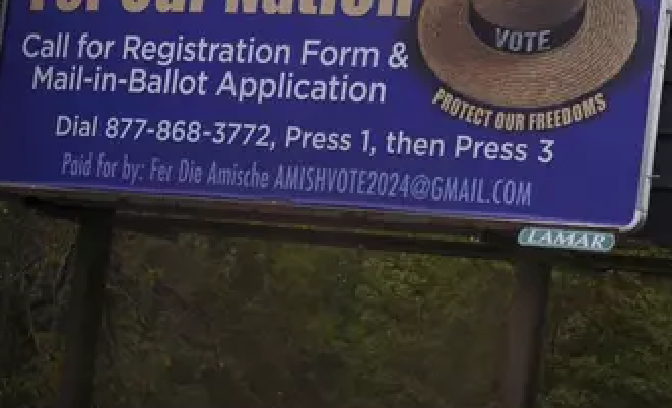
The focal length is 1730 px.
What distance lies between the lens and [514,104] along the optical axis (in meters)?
12.2

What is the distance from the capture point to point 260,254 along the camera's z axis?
68.1 feet

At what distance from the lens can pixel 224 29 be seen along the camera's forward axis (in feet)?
43.5

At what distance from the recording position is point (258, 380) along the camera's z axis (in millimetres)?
20029

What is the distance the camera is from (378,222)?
12.8 meters

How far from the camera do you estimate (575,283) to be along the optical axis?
1979cm

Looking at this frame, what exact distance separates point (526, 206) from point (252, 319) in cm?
876

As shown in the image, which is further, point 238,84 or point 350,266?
point 350,266

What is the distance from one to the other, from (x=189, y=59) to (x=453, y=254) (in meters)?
2.50

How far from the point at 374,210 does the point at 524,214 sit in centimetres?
112

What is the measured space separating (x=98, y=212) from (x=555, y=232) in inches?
162

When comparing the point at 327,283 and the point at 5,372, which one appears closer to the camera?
the point at 5,372

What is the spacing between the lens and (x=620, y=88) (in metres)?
11.9

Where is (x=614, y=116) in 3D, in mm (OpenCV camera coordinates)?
(1922, -604, 11895)

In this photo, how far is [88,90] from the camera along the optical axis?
1371cm

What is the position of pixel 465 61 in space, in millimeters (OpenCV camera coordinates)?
(930, -1020, 12400)

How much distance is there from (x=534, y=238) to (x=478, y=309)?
7.92 m

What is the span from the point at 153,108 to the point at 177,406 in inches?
240

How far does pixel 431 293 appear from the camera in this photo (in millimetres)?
20048

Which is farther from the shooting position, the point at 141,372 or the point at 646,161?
the point at 141,372

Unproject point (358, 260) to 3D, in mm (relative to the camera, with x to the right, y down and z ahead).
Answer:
(269, 683, 20887)

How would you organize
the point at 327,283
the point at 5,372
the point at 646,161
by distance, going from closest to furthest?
the point at 646,161, the point at 5,372, the point at 327,283

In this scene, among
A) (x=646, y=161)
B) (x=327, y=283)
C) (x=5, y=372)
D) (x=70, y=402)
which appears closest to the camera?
(x=646, y=161)
